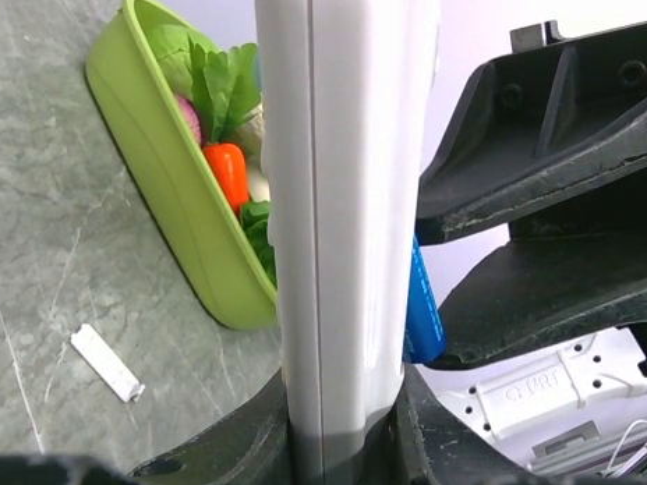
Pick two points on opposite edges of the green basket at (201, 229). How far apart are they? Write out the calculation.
Real size ~ 29.6 cm
Edge pixels: (122, 4), (227, 325)
Apparent size = sqrt((227 - 122)**2 + (325 - 4)**2) = 338 px
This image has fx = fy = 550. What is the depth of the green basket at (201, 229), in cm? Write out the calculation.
Depth = focal length * real size / apparent size = 550 * 29.6 / 338 = 48.2 cm
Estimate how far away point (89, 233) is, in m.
0.416
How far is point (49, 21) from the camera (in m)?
0.494
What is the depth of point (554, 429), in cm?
82.4
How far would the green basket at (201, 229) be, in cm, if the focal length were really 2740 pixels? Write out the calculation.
Depth = focal length * real size / apparent size = 2740 * 29.6 / 338 = 240.0 cm
